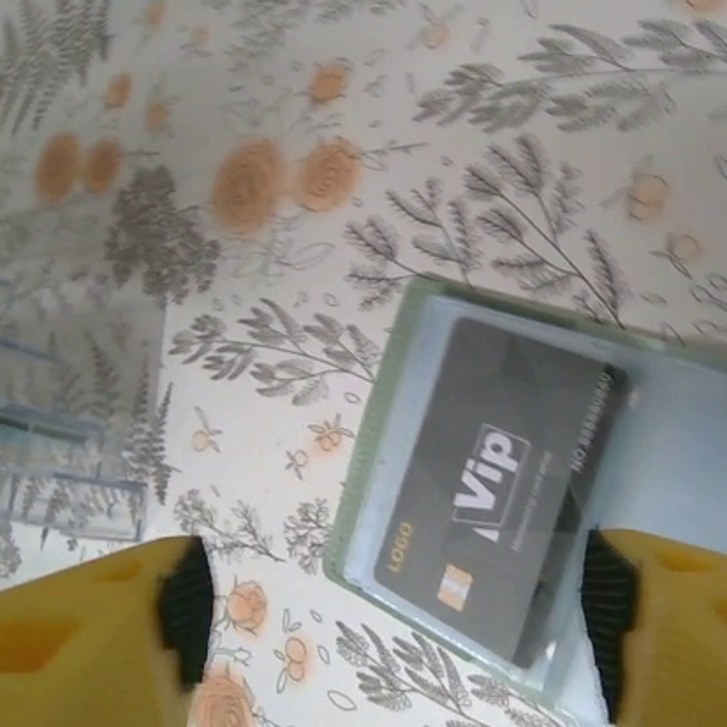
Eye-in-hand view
tcp to the black card at (509, 449) along the approach axis, how far
(in m)
Answer: 0.090 meters.
Determine whether the gripper is lined up with the black card at (509, 449) to a tolerance of 0.03 meters. Write 1 for yes and 0 for no.
Answer: 0
